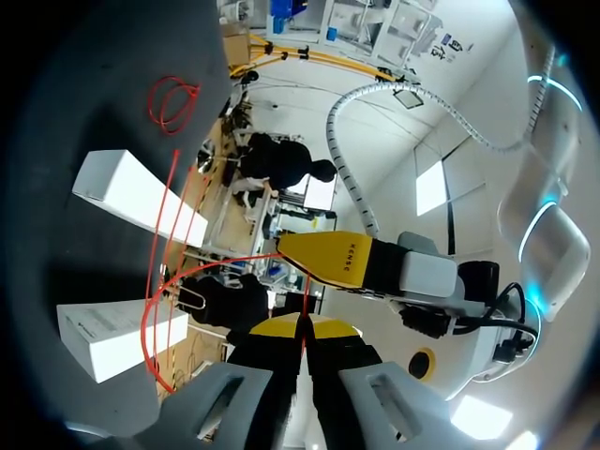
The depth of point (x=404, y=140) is 2.6 meters.
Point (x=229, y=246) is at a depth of 3.3 meters.
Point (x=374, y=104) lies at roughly 2.1 meters from the camera.
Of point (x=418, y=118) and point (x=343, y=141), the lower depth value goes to point (x=418, y=118).
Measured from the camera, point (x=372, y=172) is 3.6 meters away.
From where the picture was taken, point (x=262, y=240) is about 2.1 meters away.
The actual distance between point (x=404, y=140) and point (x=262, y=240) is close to 2.5 meters.
